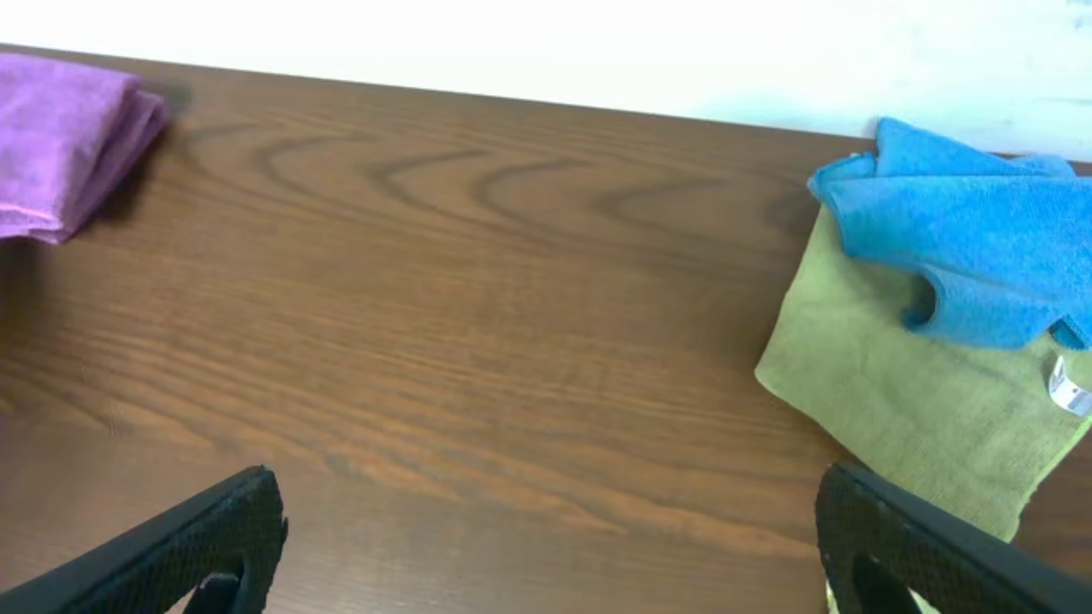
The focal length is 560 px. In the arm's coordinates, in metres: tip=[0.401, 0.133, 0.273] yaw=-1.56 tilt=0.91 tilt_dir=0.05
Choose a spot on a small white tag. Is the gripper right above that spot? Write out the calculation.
Small white tag: pixel (1070, 398)
Where the gripper would land: (566, 566)
Error right in the image: about 0.335 m
Error up in the image: about 0.101 m
Image right, in the arm's axes = (cos(yaw), sin(yaw)) = (cos(-1.56), sin(-1.56)) = (0.011, -1.000)
Image up, in the arm's axes = (-sin(yaw), cos(yaw)) = (1.000, 0.011)
Move = error right * image right + error up * image up = 0.335 * (0.011, -1.000) + 0.101 * (1.000, 0.011) = (0.105, -0.334) m
New position = tip + move = (0.401, 0.133) + (0.105, -0.334) = (0.506, -0.201) m
Length of the move = sqrt(0.105^2 + (-0.334)^2) = 0.350 m
Lined up (within 0.02 m)? 0.350 >= 0.02, so no
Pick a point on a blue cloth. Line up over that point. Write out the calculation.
Blue cloth: pixel (973, 219)
Where the gripper would land: (566, 566)
Error right in the image: about 0.291 m
Error up in the image: about 0.221 m
Image right, in the arm's axes = (cos(yaw), sin(yaw)) = (cos(-1.56), sin(-1.56)) = (0.011, -1.000)
Image up, in the arm's axes = (-sin(yaw), cos(yaw)) = (1.000, 0.011)
Move = error right * image right + error up * image up = 0.291 * (0.011, -1.000) + 0.221 * (1.000, 0.011) = (0.224, -0.289) m
New position = tip + move = (0.401, 0.133) + (0.224, -0.289) = (0.625, -0.156) m
Length of the move = sqrt(0.224^2 + (-0.289)^2) = 0.366 m
Lined up already (within 0.02 m)? 0.366 >= 0.02, so no
